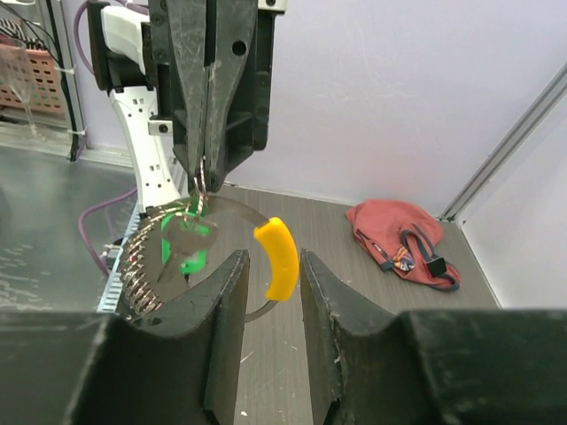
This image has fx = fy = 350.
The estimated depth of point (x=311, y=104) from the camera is 781 mm.
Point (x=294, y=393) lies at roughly 556 mm from the camera.
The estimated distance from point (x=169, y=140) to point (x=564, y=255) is 785 mm.
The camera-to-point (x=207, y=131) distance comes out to 168 mm.
